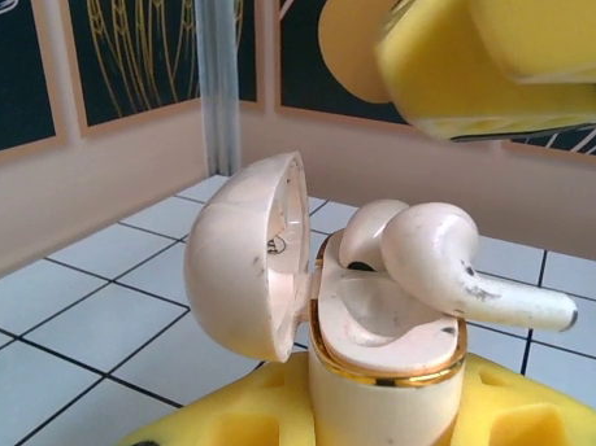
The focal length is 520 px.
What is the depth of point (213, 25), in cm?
76.6
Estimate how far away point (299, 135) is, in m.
0.800
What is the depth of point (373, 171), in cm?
76.8
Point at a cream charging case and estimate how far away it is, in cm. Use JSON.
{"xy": [374, 392], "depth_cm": 6.2}
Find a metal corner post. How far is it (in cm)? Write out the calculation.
Position in the image: (218, 16)
Edges: (197, 31), (236, 29)
Span in the image = sqrt((236 - 197)^2 + (31 - 29)^2) = 39 px
True span ≈ 5.8 cm
Distance = focal length * true span / span in the image = 520 * 5.8 / 39 = 77.3 cm
